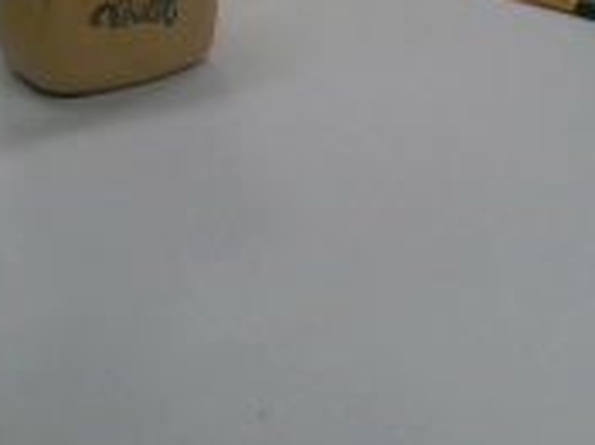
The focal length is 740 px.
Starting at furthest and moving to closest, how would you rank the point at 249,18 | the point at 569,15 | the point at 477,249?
the point at 569,15
the point at 249,18
the point at 477,249

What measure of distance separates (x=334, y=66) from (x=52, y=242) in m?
0.140

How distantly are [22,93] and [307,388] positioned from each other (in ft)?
0.519

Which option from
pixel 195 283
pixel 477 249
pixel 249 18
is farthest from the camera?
pixel 249 18

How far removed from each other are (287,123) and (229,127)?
0.82 inches

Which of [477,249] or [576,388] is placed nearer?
[576,388]

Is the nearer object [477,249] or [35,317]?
[35,317]

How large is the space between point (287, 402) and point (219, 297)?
37mm

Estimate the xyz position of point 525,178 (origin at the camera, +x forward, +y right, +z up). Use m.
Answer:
(0.251, 0.076, 0.015)

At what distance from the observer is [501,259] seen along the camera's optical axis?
22.1 cm

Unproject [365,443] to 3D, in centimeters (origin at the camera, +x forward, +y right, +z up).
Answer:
(17.1, 1.5, -5.0)

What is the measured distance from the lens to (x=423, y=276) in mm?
212

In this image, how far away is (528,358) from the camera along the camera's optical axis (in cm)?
19.4

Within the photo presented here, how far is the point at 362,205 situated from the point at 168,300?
71 millimetres

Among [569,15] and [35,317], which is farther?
[569,15]

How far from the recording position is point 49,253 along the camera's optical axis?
20.5 centimetres

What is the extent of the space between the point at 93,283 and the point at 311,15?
181mm

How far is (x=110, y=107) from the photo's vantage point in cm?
26.1

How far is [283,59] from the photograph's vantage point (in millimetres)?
297

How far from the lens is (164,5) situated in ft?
0.827

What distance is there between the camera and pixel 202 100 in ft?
0.884

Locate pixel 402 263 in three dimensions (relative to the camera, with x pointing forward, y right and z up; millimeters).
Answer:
(216, 30, -11)

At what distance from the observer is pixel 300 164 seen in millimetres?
246
